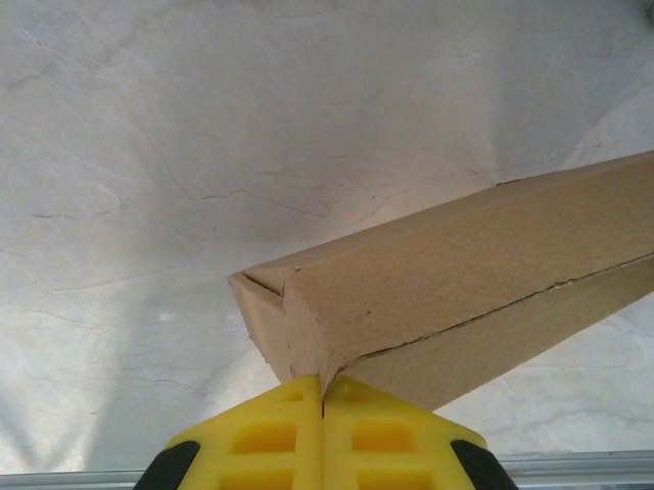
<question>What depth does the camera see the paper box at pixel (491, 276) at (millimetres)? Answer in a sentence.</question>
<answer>Seen from the camera, the paper box at pixel (491, 276) lies at a depth of 92 millimetres.</answer>
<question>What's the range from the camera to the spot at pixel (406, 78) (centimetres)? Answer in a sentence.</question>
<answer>In this image, the depth of the spot at pixel (406, 78) is roughly 26.7 centimetres.</answer>
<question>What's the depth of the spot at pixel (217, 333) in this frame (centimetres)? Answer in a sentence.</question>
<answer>The range from the camera to the spot at pixel (217, 333) is 30.4 centimetres.</answer>
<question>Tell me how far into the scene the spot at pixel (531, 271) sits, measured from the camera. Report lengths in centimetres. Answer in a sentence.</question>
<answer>The spot at pixel (531, 271) lies at roughly 9.4 centimetres from the camera.</answer>
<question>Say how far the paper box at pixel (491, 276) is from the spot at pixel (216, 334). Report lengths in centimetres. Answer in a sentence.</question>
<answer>A straight line from the paper box at pixel (491, 276) to the spot at pixel (216, 334) would be 25.0 centimetres long.</answer>
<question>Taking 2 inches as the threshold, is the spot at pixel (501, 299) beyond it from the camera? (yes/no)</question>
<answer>Yes</answer>
